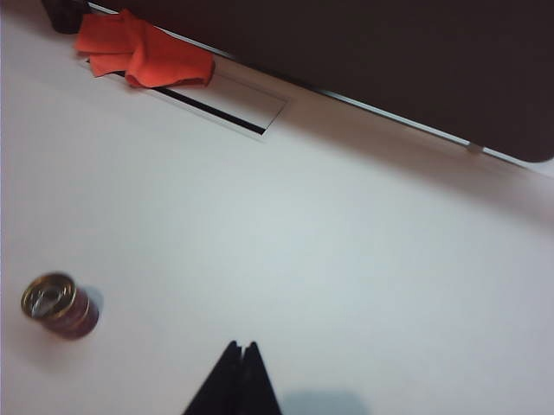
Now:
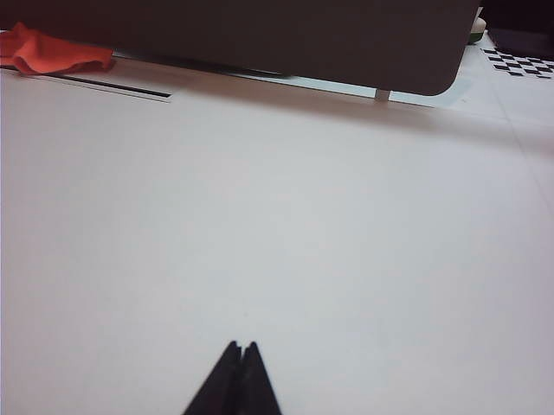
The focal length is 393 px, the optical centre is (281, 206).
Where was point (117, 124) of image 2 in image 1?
[218, 176]
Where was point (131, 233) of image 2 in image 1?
[230, 330]
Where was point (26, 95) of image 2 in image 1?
[139, 123]
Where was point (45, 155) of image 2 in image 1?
[163, 219]
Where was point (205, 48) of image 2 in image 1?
[302, 71]
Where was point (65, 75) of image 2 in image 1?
[168, 89]
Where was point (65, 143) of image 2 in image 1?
[177, 203]
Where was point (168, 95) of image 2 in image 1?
[263, 131]
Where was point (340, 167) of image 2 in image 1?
[410, 262]
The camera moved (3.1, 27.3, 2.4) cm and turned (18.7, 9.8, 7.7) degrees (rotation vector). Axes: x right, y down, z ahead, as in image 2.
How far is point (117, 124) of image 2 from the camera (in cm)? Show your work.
In image 1: (218, 176)
Lens distortion: small
Corrected for the turn = (218, 176) rotated by (-18.7, -9.8, -7.7) degrees = (148, 322)
Shift in y = 322 − 124 = 198 px
Pixels from centre = 322 − 206 = 116 px
Depth = (focal length × move down − pixels from centre × move ahead) ÷ shift = (393 × 27.3 − 116 × 2.4) ÷ 198 = (10728.9 − 278.4) ÷ 198 = 10450.5 ÷ 198 = 52.8 cm
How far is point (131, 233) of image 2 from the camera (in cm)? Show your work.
In image 1: (230, 330)
Lens distortion: small
Corrected for the turn = (230, 330) rotated by (-18.7, -9.8, -7.7) degrees = (174, 515)
Shift in y = 515 − 233 = 282 px
Pixels from centre = 515 − 206 = 309 px
Depth = (focal length × move down − pixels from centre × move ahead) ÷ shift = (393 × 27.3 − 309 × 2.4) ÷ 282 = (10728.9 − 741.6) ÷ 282 = 9987.3 ÷ 282 = 35.4 cm
